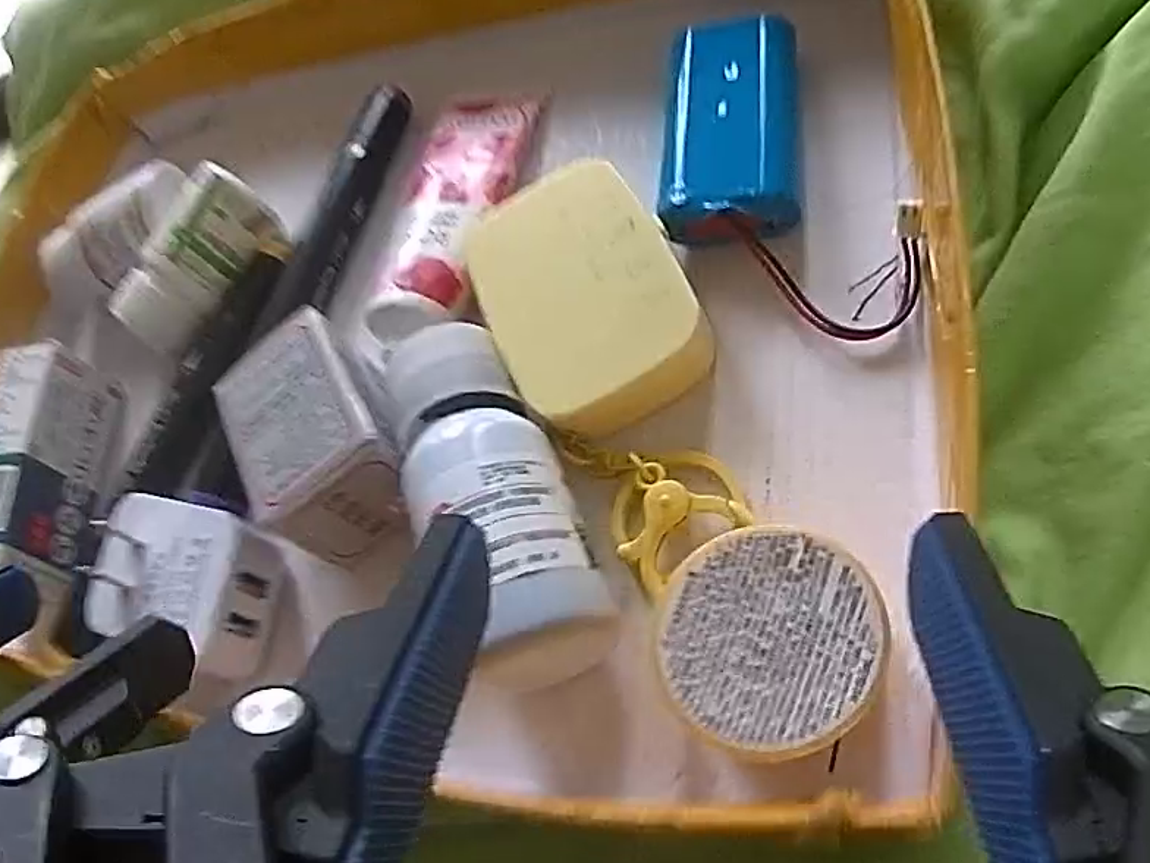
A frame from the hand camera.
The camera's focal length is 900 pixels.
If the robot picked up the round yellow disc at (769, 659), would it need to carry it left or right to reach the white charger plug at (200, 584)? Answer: Left.
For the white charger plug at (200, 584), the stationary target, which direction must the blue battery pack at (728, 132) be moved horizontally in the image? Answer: Left.
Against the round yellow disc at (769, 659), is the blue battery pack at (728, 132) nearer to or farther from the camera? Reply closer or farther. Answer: Farther.
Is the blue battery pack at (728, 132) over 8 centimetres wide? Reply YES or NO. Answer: NO.
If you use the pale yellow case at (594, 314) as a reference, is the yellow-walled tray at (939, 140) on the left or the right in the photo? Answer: Right.
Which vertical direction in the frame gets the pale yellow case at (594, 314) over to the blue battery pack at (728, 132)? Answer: Up.
